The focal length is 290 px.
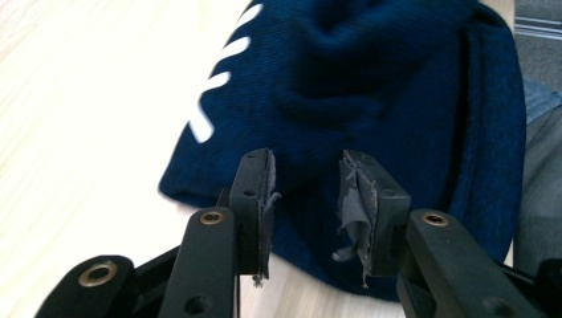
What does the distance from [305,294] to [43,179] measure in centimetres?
19.8

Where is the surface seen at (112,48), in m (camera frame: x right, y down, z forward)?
(-0.154, -0.101, 0.261)

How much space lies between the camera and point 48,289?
0.170 m

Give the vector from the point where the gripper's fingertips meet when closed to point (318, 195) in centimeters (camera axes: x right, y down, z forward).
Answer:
(1.2, 1.5, 5.5)

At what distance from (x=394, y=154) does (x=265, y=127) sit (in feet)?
0.273

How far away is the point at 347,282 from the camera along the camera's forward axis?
14.3 centimetres

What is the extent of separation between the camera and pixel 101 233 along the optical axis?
0.597ft

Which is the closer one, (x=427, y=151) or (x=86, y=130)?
(x=427, y=151)

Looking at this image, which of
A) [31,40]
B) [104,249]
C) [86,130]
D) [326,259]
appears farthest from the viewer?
[31,40]

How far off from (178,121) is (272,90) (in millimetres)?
97

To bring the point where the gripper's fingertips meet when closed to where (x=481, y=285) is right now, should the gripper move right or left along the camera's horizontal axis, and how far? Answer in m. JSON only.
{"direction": "right", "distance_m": 0.025}

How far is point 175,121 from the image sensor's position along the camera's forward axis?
0.216m

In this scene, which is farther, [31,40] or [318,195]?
[31,40]

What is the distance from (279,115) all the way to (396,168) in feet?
0.269

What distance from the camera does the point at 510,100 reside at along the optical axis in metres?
0.180

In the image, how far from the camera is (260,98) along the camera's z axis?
156 millimetres

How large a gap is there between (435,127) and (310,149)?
0.091 meters

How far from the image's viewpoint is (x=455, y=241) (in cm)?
6.2

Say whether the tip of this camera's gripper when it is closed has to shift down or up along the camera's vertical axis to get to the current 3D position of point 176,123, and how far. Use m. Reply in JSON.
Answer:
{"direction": "up", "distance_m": 0.033}

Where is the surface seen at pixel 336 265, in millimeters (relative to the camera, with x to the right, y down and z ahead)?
(29, 55, 146)

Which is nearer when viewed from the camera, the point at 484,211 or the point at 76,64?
the point at 484,211

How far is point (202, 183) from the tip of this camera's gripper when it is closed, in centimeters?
7.8

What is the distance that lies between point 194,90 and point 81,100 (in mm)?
96

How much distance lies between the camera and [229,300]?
4.8 cm

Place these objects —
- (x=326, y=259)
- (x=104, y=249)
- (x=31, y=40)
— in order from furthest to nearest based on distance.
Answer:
(x=31, y=40)
(x=104, y=249)
(x=326, y=259)

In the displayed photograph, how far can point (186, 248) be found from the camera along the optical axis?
61 mm

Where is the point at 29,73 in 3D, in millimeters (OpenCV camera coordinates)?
(-223, -76, 254)
